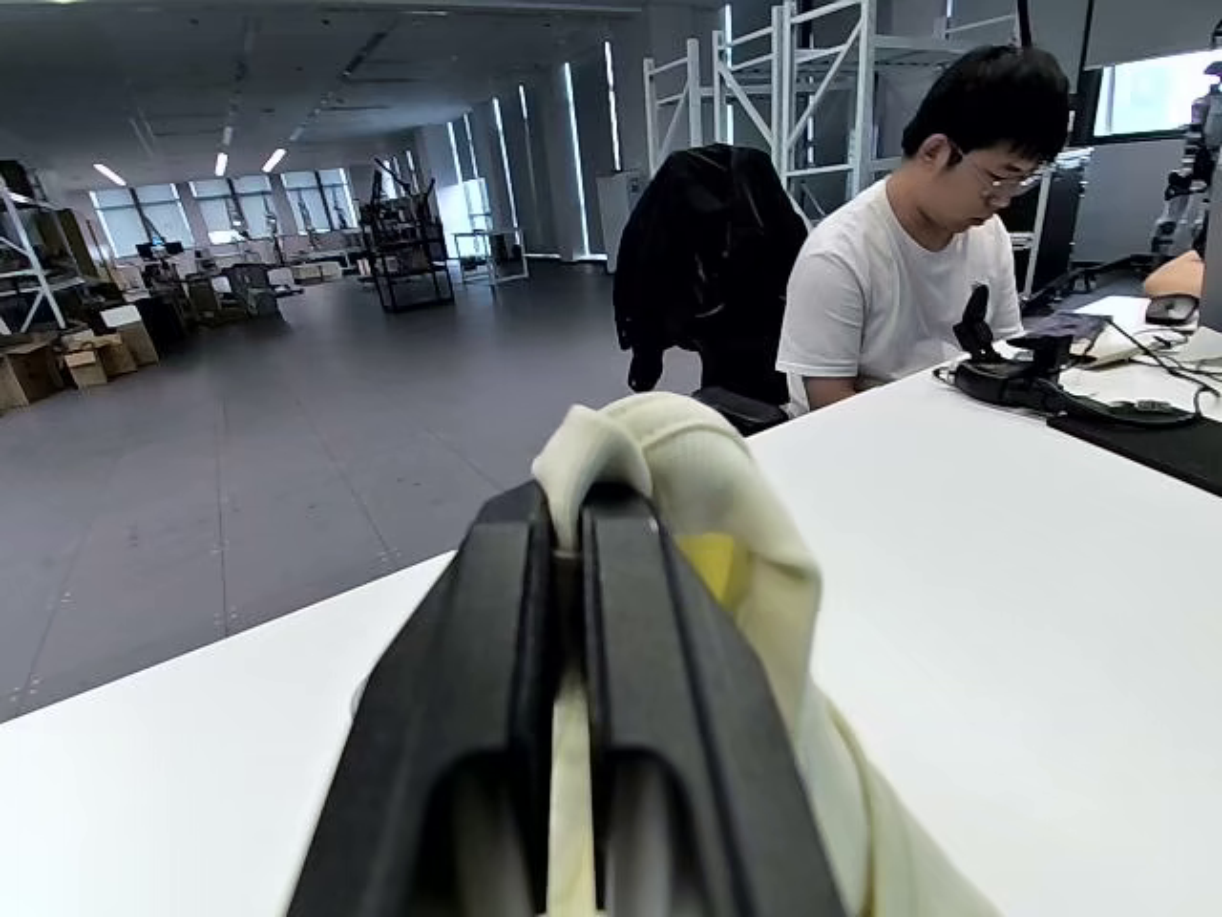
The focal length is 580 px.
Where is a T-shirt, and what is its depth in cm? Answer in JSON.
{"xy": [875, 300], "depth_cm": 99.0}
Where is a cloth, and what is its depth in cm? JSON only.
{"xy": [659, 444], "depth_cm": 9.8}
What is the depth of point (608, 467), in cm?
8.6
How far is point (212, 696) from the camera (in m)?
0.42
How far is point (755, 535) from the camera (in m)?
0.10
